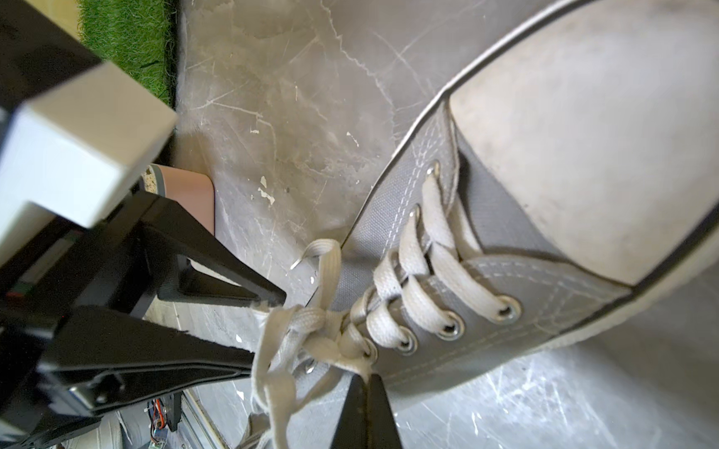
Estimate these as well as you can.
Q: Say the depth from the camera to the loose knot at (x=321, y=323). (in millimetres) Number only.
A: 109
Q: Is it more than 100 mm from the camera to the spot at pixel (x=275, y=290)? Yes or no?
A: yes
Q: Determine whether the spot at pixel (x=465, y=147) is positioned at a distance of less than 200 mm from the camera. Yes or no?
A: yes
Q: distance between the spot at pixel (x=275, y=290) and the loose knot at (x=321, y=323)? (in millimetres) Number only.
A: 66
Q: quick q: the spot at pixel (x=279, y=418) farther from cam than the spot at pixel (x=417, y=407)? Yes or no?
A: no
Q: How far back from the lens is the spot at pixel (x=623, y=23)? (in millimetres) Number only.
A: 62
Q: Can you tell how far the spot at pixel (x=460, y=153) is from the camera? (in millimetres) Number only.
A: 88
